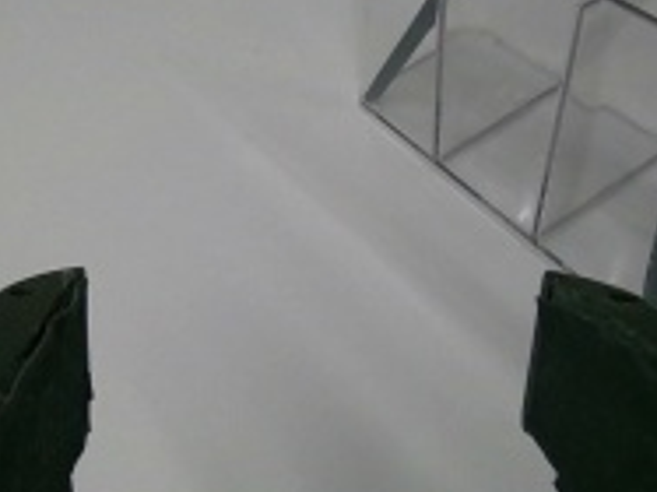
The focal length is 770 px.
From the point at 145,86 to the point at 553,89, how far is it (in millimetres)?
161

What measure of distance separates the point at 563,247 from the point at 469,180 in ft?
0.120

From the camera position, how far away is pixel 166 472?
192 millimetres

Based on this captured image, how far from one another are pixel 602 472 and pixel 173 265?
16.8 cm

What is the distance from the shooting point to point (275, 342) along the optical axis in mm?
214

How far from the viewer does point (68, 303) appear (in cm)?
8.8

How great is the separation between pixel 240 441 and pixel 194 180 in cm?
9.6

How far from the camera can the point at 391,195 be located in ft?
0.801

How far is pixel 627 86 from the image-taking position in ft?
0.545

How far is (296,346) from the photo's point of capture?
0.213 meters

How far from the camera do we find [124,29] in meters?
0.312

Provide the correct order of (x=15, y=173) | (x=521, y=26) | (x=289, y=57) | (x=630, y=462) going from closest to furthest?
1. (x=630, y=462)
2. (x=521, y=26)
3. (x=15, y=173)
4. (x=289, y=57)

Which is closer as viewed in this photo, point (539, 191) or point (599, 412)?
point (599, 412)

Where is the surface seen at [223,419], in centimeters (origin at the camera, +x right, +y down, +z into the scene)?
(-2.8, 4.6, 20.0)

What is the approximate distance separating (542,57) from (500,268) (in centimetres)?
6.5

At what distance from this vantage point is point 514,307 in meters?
0.216

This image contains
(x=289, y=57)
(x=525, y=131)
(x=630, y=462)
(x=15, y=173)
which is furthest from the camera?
(x=289, y=57)

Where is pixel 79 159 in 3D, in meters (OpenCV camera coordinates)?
(-0.090, -0.031, 0.266)

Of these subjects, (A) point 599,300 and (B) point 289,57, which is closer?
(A) point 599,300

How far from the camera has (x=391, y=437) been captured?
194 millimetres

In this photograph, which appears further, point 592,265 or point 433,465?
point 592,265

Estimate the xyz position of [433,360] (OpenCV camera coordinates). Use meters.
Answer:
(0.027, 0.030, 0.207)
